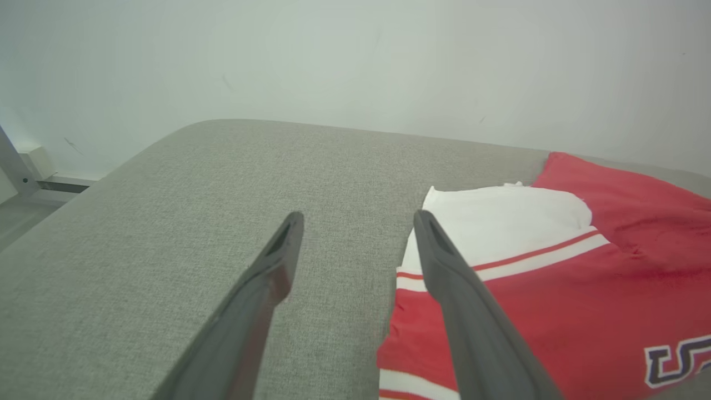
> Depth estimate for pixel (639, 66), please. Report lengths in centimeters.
52.5 cm.
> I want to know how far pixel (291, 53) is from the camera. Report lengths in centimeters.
54.5 cm.
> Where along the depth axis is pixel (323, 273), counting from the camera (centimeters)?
20.8 cm.
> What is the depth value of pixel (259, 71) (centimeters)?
56.6 cm.
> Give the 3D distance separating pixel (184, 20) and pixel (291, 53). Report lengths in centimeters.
22.0 cm.
